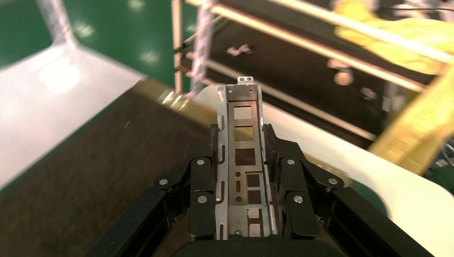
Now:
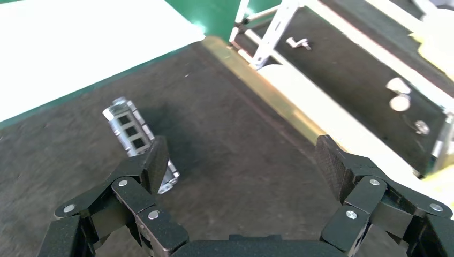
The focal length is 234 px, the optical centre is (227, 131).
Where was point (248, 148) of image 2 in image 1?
hidden
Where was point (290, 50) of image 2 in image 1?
[233, 59]
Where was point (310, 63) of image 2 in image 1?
[255, 66]
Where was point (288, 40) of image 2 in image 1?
[228, 51]
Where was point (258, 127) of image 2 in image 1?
hidden
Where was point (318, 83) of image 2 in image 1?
[267, 81]
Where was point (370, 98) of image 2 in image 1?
[317, 81]
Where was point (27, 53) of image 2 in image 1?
out of view
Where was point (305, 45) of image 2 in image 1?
[246, 50]
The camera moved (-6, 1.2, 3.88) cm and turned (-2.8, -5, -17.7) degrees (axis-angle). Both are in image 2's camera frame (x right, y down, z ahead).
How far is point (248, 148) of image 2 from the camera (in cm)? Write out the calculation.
Match in image 1: hidden, so can't triangulate
Depth ≈ 34.5 cm
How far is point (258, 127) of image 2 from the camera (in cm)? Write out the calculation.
Match in image 1: hidden, so can't triangulate
Depth ≈ 37.0 cm
